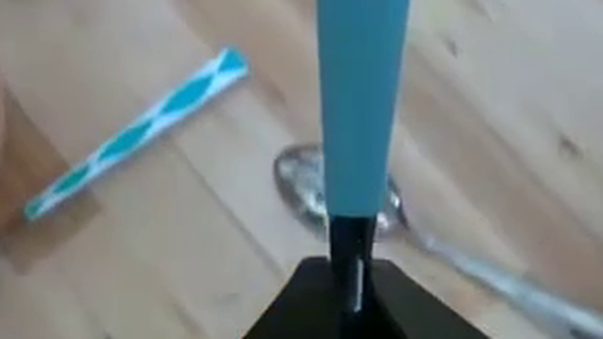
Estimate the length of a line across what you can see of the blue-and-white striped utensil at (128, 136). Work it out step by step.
Actual span ≈ 12.2 cm
Opposite edges: (23, 210), (244, 56)
Apparent span = √((244 − 23)² + (210 − 56)²) = 269 px
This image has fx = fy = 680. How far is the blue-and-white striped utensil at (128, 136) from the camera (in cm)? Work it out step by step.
Distance from the camera = focal length × actual span ÷ apparent span = 680 × 12.2 ÷ 269 = 30.8 cm
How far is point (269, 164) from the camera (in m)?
0.32
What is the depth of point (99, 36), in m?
0.33
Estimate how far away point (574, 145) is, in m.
0.33
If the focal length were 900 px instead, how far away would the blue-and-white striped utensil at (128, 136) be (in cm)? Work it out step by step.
Distance from the camera = focal length × actual span ÷ apparent span = 900 × 12.2 ÷ 269 = 40.8 cm
